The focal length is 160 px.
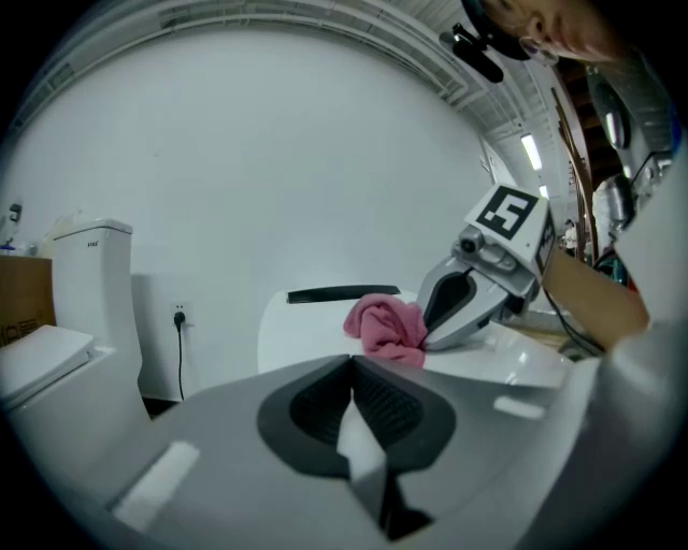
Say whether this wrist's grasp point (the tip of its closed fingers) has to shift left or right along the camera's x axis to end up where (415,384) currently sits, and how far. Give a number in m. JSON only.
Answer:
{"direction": "right", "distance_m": 0.021}

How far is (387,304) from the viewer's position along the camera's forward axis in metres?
0.166

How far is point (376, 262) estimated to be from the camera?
68.9 centimetres

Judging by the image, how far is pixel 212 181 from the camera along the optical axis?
44.1 centimetres

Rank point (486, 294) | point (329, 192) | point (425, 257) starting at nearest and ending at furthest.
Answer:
point (486, 294) < point (329, 192) < point (425, 257)

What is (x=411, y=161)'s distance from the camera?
81.0 centimetres

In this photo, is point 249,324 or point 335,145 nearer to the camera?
point 249,324

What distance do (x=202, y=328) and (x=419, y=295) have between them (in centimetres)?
64.4

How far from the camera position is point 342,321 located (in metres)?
0.252

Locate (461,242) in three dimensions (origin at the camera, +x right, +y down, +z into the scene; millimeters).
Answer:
(125, -34, 155)

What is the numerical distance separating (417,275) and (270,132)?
95.1cm

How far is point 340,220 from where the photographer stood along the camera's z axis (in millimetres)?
628

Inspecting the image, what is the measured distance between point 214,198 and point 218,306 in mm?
381

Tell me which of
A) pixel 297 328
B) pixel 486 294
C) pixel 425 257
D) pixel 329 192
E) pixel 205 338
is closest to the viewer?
pixel 486 294

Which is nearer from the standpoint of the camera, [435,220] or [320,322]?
[320,322]

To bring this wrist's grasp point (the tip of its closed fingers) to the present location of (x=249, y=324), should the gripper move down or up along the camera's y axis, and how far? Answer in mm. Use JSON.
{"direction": "down", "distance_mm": 122}

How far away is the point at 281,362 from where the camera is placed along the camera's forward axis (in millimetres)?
149

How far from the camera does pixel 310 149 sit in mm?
584

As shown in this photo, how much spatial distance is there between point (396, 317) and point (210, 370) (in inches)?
26.26

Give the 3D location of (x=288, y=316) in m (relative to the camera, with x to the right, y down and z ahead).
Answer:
(-0.101, 0.074, 0.265)

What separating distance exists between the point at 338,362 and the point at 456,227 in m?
1.184

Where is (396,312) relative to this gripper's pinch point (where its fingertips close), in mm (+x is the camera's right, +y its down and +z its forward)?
(42, -14, 49)

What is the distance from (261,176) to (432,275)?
0.647 m

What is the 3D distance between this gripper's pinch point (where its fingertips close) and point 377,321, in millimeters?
55

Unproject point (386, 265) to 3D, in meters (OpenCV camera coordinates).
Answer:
(0.174, -0.034, 0.708)

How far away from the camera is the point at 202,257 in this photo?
436 millimetres

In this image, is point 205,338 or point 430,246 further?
point 430,246
